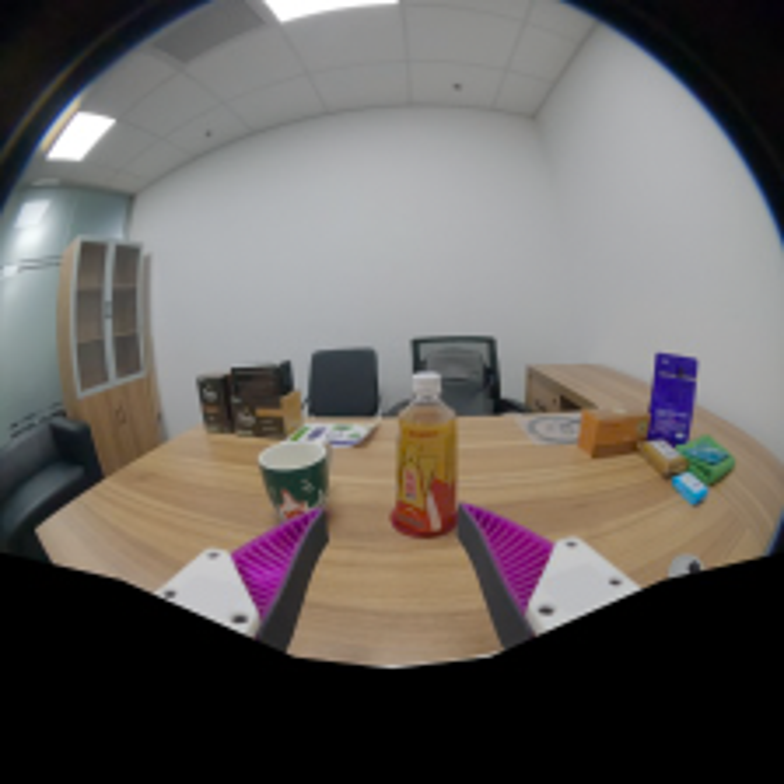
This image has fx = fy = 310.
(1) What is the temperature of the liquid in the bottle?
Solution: The temperature of the liquid cannot be determined from the photo.
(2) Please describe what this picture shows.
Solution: The picture shows a two-fingered gripper with magenta and black fingers facing a wooden table that holds a green and white cup, a drink bottle, and several boxes and packets, with chairs and a cabinet in an office-like room behind.
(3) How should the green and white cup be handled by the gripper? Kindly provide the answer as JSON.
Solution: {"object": "green and white cup", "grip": "close gently on opposite sides of the body", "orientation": "keep upright", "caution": "move slowly in case it contains liquid, and avoid squeezing hard"}
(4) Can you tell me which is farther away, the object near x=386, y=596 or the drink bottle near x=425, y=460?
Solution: The drink bottle, by depth.
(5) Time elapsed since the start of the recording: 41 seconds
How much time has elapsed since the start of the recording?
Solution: 41 seconds.
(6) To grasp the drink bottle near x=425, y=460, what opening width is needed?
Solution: Looks like 0.065 m.
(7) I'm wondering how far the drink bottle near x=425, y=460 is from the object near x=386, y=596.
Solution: About 0.150 m.
